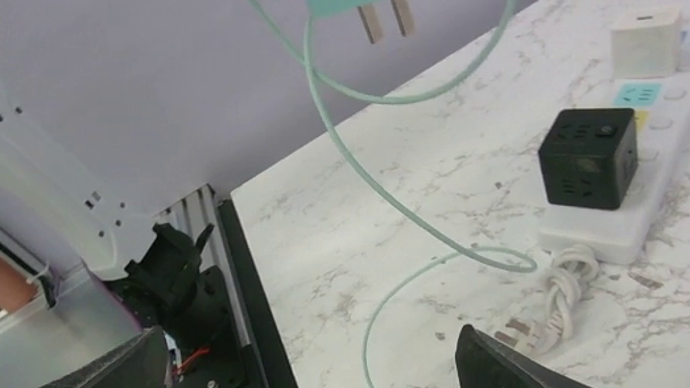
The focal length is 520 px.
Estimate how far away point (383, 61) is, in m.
0.791
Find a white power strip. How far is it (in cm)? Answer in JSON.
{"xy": [666, 103], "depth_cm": 47.4}
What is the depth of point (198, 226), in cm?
75.8
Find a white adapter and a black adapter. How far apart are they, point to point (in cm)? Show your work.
White adapter: pixel (645, 34), depth ≈ 47.4 cm
Black adapter: pixel (587, 151), depth ≈ 40.0 cm
Gap in the image plane ≈ 15.7 cm
Depth gap = 47.4 − 40.0 = 7.4 cm
Straight-line distance = √(gap in the image plane² + depth gap²) = √(15.7² + 7.4²) = 17.4 cm
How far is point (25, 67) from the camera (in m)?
0.655
